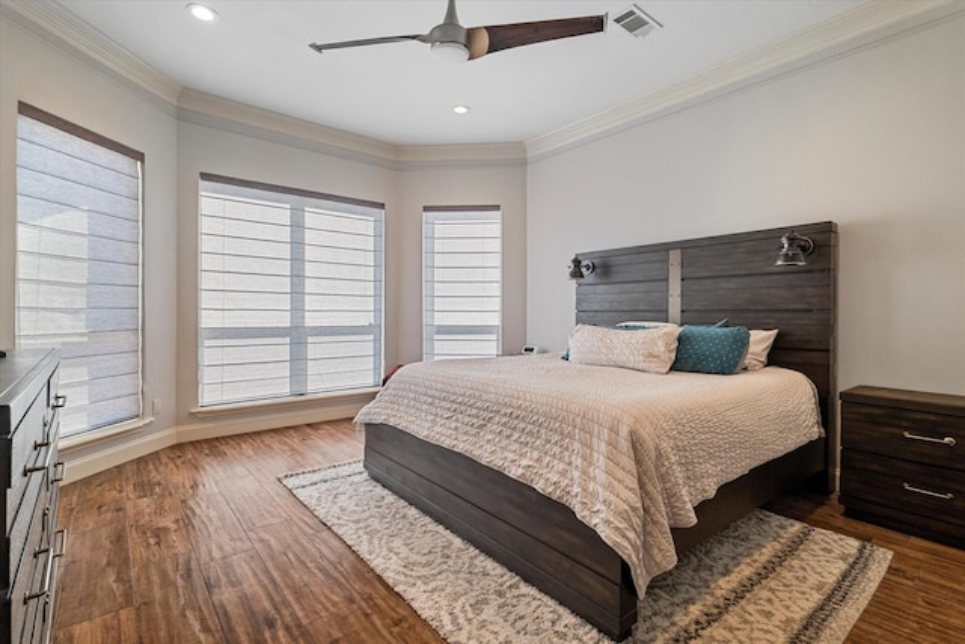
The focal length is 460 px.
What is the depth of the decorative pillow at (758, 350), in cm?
287.3
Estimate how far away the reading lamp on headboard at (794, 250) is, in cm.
276.4
